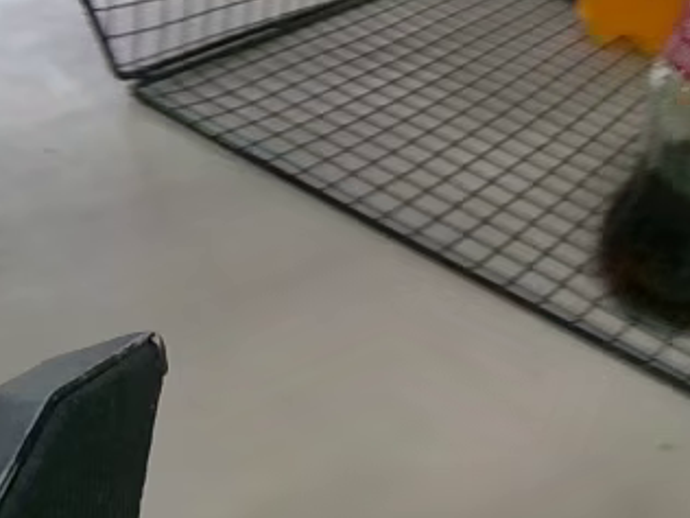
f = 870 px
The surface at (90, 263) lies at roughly 26.4 cm from the camera.
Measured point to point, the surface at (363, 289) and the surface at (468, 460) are 6.9 cm apart.
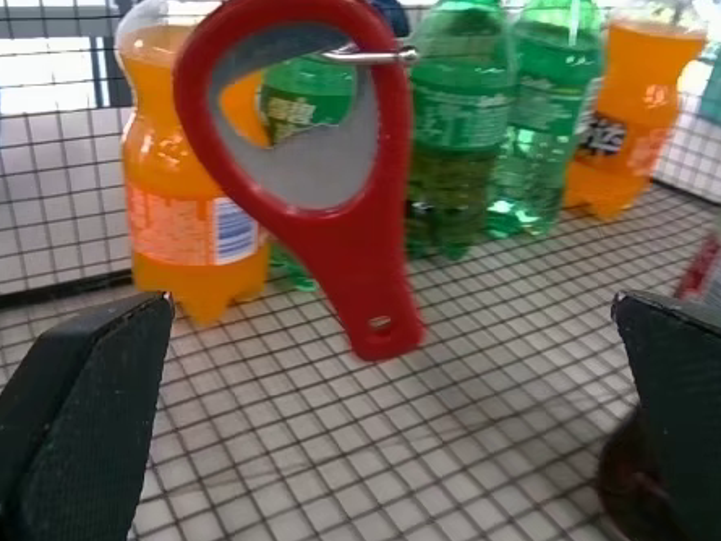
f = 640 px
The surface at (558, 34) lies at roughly 32.9 cm from the camera.
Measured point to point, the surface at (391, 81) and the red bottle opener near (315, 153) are 2.5 cm apart.
